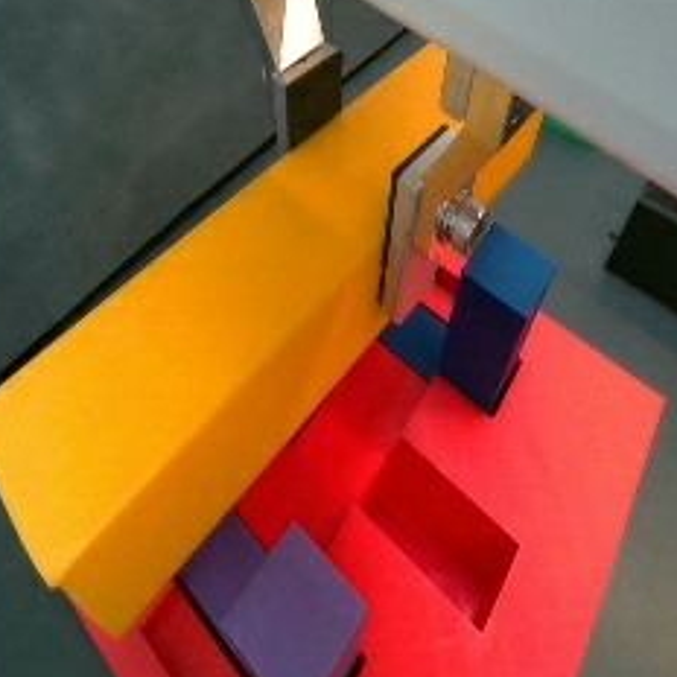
<question>Which sits closer to the camera, the spot at (284, 322) or the spot at (272, 497), in this frame?</question>
<answer>It's the spot at (284, 322).</answer>
<question>From the camera's point of view, how much farther is the spot at (135, 199) than the spot at (1, 485) (inches)?</question>
<answer>Depth difference is 10 inches.</answer>
<question>The spot at (71, 264) — depth (inches)?</question>
<answer>Maybe 12 inches.</answer>
<question>Give the depth of the spot at (372, 372) relative to the camera. (Unit: inches)</question>
<answer>It's about 10 inches away.</answer>
<question>Quick check: how far is the spot at (1, 485) from the spot at (372, 372) (inches)?</question>
<answer>Roughly 7 inches in a straight line.</answer>
<question>Tell me how far it is between the spot at (135, 199) and the spot at (71, 264). (Unit: inches)</question>
<answer>They're about 2 inches apart.</answer>
<question>How much distance lies between the spot at (30, 407) and the spot at (272, 497), point to point (inches)?</question>
<answer>~5 inches</answer>
